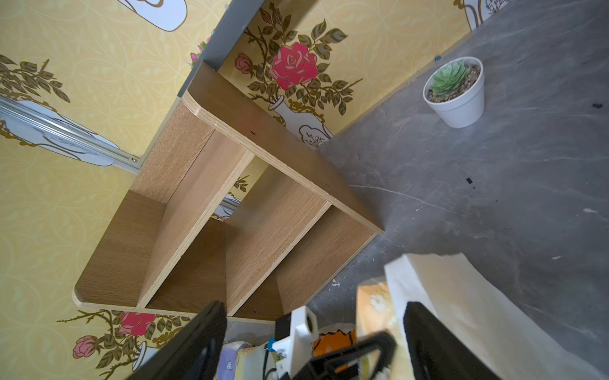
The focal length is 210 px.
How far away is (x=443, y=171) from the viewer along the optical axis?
1.361 feet

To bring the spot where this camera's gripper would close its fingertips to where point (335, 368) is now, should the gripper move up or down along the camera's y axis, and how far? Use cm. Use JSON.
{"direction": "down", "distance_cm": 10.1}

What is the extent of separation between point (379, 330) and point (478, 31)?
0.630m

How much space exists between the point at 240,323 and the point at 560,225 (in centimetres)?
72.1

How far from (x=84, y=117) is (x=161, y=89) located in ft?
0.888

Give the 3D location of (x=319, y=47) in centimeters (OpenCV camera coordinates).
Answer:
(2.0, -32.6, 52.1)

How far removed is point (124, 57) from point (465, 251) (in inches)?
32.57

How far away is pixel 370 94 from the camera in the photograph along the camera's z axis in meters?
0.611

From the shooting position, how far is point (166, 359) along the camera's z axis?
63 mm

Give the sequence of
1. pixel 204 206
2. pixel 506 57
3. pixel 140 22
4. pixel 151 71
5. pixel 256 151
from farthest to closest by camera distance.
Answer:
1. pixel 151 71
2. pixel 140 22
3. pixel 506 57
4. pixel 204 206
5. pixel 256 151

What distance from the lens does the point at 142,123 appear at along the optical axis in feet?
2.125

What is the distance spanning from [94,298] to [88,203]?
538 mm

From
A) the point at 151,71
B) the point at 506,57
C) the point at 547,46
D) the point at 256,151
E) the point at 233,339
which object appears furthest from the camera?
the point at 233,339

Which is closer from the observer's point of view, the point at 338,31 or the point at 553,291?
the point at 553,291

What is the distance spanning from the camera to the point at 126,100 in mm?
598

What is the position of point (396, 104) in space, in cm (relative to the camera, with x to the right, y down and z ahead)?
(22.7, -21.6, 57.0)

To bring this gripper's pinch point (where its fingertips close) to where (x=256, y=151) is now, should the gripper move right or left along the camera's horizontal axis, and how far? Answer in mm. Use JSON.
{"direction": "left", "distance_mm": 66}

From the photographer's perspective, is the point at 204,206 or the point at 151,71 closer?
the point at 204,206

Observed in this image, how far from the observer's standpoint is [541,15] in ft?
1.340

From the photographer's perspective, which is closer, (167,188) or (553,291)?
(553,291)

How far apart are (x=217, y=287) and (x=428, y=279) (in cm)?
41.2

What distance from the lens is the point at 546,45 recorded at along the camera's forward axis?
1.248 feet

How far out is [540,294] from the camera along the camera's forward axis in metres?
0.268

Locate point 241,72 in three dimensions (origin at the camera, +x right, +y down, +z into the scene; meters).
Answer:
(-0.180, -0.287, 0.554)

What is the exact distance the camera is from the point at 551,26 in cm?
38.8

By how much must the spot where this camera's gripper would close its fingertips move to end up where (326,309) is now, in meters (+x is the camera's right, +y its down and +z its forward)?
(0.033, 0.188, 0.366)

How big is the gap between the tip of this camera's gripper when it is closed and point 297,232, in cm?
27.1
